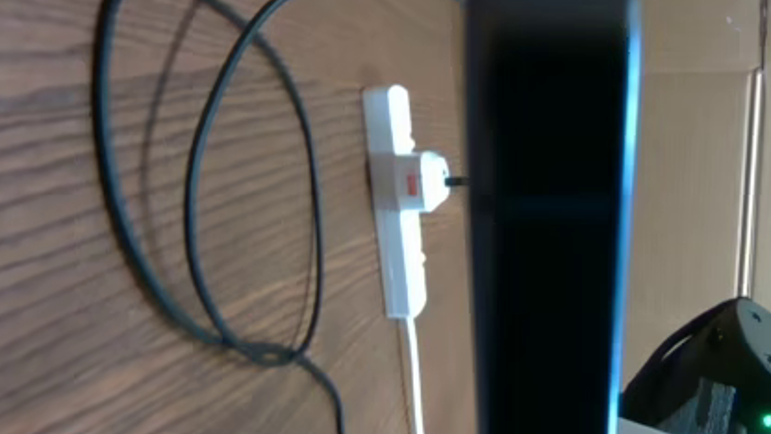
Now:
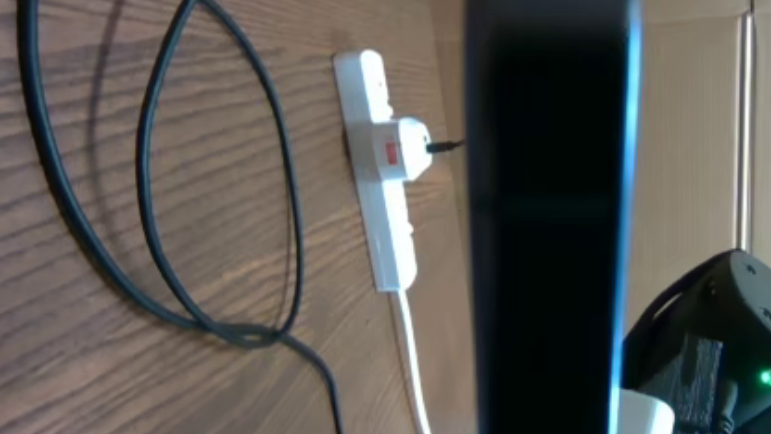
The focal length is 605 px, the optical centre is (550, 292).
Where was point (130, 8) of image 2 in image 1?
[188, 41]
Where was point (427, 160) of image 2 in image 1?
[444, 193]
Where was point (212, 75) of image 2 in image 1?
[253, 104]
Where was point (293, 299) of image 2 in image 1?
[311, 320]
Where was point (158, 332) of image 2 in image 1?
[187, 347]
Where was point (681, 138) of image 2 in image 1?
[688, 184]
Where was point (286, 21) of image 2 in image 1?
[323, 55]
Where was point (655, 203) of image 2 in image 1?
[659, 246]
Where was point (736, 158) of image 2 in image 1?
[741, 207]
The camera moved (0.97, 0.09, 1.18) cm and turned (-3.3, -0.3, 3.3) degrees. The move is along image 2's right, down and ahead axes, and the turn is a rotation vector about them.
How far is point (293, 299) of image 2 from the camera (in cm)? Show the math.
Match in image 1: (311, 320)
Lens distortion: small
Without the rotation = (311, 320) rotated by (3.3, 0.3, -3.3) degrees = (316, 299)
Disparity in x = 316 - 293 = 23 px
Pixels from centre = 316 - 550 = -234 px
Depth = (focal length * move right - pixels from centre * move ahead) / disparity = (605 * 0.97 - (-234) * 1.18) / 23 = (586.85 - (-276.12)) / 23 = 862.97 / 23 = 37.5 cm
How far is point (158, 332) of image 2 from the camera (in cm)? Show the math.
Match in image 1: (187, 347)
Lens distortion: small
Without the rotation = (187, 347) rotated by (3.3, 0.3, -3.3) degrees = (196, 332)
Disparity in x = 196 - 158 = 38 px
Pixels from centre = 196 - 550 = -354 px
Depth = (focal length * move right - pixels from centre * move ahead) / disparity = (605 * 0.97 - (-354) * 1.18) / 38 = (586.85 - (-417.72)) / 38 = 1004.57 / 38 = 26.4 cm
